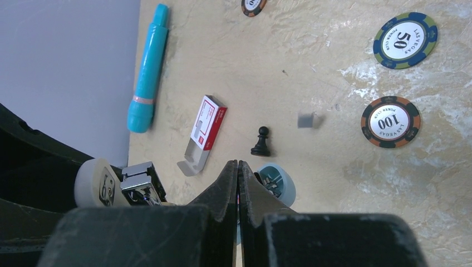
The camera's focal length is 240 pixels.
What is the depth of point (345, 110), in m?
0.208
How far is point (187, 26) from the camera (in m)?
0.385
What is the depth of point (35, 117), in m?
0.500
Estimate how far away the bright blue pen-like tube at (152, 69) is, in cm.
40.8
